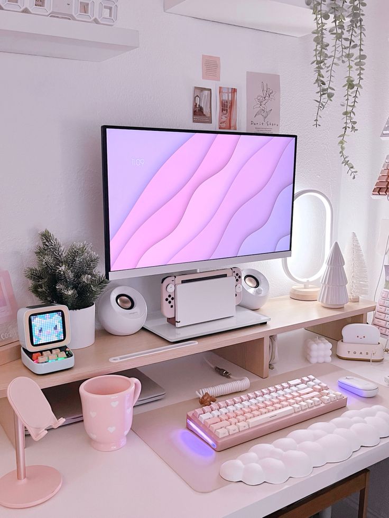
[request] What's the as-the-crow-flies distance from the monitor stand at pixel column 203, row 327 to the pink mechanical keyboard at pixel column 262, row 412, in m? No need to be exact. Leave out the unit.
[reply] 0.3
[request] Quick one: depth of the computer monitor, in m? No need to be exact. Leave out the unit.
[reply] 1.8
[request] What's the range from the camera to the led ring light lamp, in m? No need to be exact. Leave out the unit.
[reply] 2.1
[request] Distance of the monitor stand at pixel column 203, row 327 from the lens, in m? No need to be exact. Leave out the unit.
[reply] 1.8
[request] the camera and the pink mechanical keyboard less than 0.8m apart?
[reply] no
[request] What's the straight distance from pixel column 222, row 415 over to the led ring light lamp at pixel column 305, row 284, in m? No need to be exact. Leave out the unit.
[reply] 0.6
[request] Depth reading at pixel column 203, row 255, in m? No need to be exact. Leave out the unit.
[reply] 1.8
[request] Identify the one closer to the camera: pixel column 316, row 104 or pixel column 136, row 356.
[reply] pixel column 136, row 356
